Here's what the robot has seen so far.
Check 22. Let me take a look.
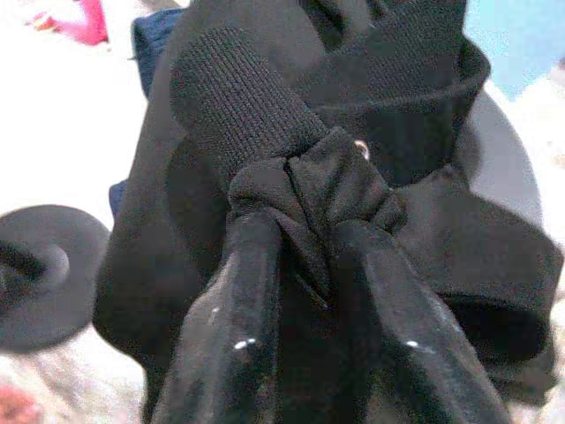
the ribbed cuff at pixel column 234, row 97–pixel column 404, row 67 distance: 0.07 m
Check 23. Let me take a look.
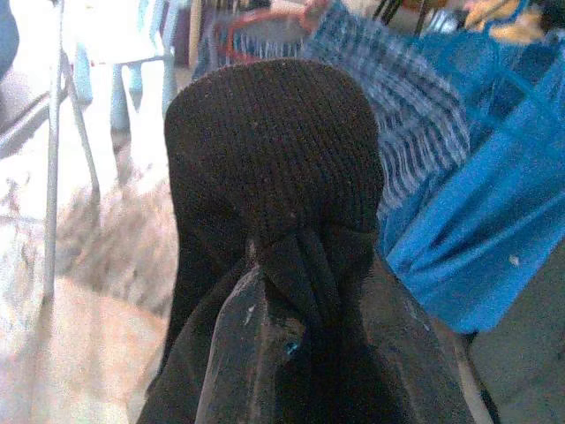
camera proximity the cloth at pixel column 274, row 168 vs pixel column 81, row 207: The cloth at pixel column 274, row 168
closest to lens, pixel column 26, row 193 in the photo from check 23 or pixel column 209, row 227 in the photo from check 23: Pixel column 209, row 227 in the photo from check 23
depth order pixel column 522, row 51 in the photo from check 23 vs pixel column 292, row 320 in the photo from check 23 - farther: Pixel column 522, row 51 in the photo from check 23
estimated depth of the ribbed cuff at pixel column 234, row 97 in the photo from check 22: 0.11 m
